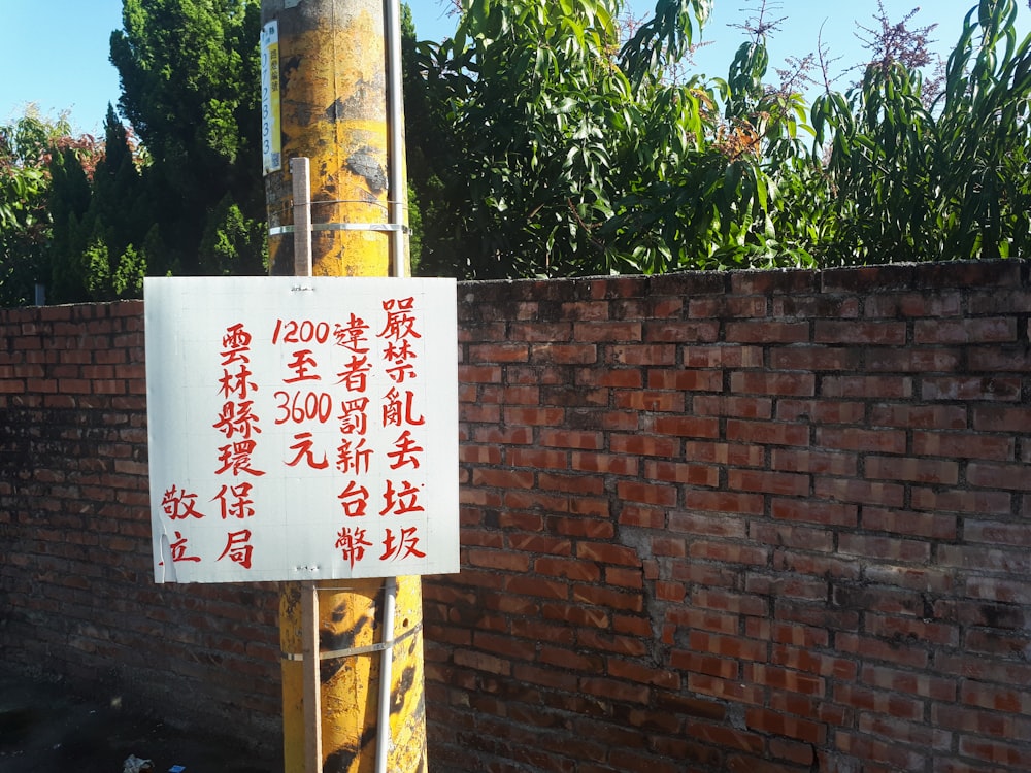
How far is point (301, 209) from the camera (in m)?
1.831
